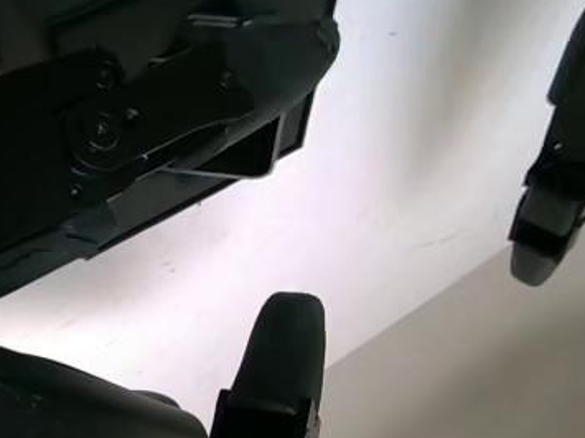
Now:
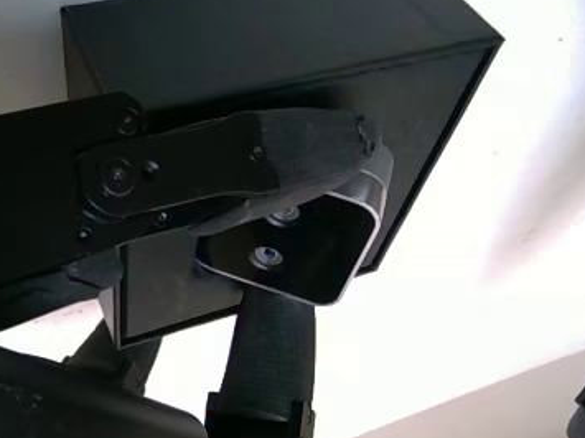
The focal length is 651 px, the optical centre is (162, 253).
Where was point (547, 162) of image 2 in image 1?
[441, 34]
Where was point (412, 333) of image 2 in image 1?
[362, 231]
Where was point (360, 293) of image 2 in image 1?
[302, 196]
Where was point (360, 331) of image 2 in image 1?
[312, 236]
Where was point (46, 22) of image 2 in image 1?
out of view
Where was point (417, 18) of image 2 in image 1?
out of view
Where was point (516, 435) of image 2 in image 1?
[483, 321]
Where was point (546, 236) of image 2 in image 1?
[459, 111]
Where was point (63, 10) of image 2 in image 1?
out of view
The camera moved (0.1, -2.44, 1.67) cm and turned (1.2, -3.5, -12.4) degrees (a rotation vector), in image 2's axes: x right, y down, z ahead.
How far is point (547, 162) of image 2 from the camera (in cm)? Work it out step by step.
Match in image 1: (441, 34)
Lens distortion: small
Without the rotation = (441, 34) rotated by (-1.2, 3.5, 12.4) degrees = (528, 113)
Shift in y = 113 - 162 = -49 px
Pixels from centre = 113 - 253 = -140 px
Depth = (focal length * move down - pixels from centre * move ahead) / shift = (651 * (-2.44) - (-140) * 1.67) / (-49) = (-1588.44 - (-233.8)) / (-49) = -1354.64 / (-49) = 27.6 cm
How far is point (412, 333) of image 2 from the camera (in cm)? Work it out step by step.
Match in image 1: (362, 231)
Lens distortion: small
Without the rotation = (362, 231) rotated by (-1.2, 3.5, 12.4) degrees = (405, 293)
Shift in y = 293 - 333 = -40 px
Pixels from centre = 293 - 253 = 40 px
Depth = (focal length * move down - pixels from centre * move ahead) / shift = (651 * (-2.44) - 40 * 1.67) / (-40) = (-1588.44 - 66.8) / (-40) = -1655.24 / (-40) = 41.4 cm
